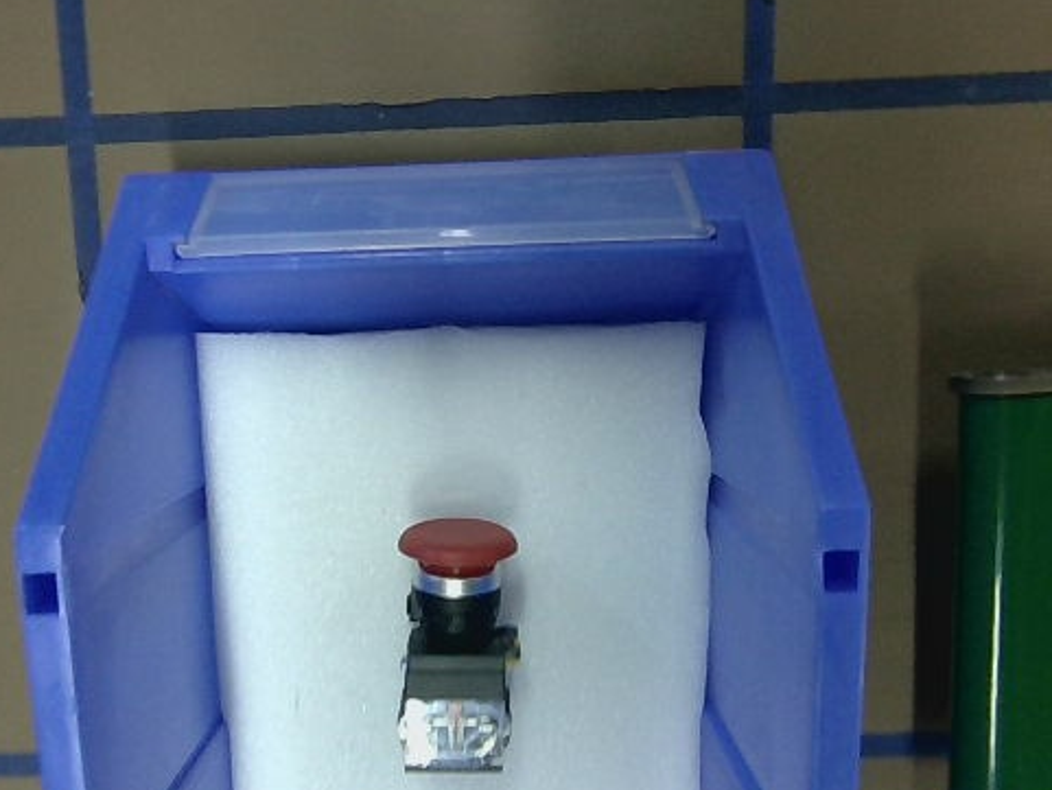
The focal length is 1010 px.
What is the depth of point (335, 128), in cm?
35.8
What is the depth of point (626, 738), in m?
0.359
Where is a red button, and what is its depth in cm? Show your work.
Location: (453, 548)
Edge pixels: (399, 548), (517, 548)
Size in the image = 517 - 399 = 118 px
Actual size ≈ 3.7 cm
Depth = focal length × actual size / size in the image = 1010 × 3.7 / 118 = 31.7 cm
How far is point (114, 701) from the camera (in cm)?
27.3
